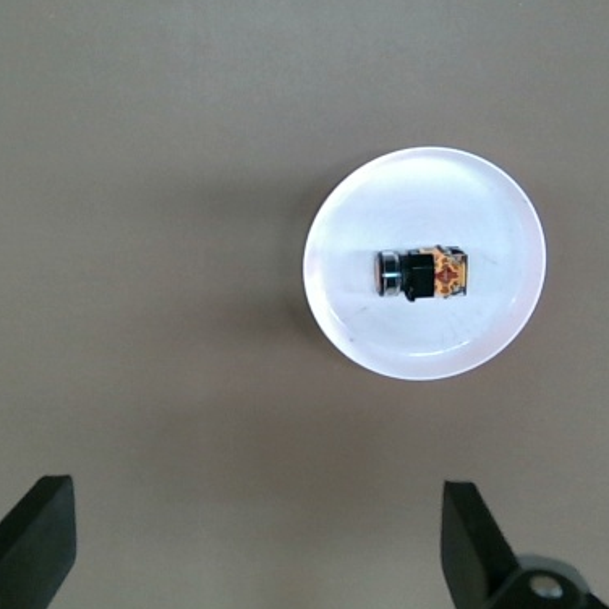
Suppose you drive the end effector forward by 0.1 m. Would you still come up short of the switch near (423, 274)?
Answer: Yes.
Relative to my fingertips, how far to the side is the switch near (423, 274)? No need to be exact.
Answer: Right by 10 cm.
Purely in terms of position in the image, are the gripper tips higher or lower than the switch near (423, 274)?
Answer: Lower.
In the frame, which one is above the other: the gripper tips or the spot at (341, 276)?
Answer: The spot at (341, 276).
